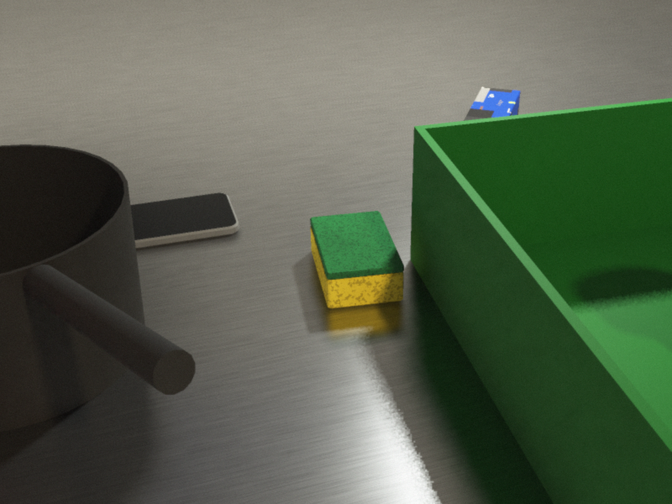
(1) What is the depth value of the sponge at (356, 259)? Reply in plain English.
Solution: It's 68.6 cm away.
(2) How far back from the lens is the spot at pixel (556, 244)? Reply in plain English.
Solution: Roughly 75.9 cm.
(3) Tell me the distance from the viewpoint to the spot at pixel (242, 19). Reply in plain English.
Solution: The spot at pixel (242, 19) sits about 135.7 cm away.
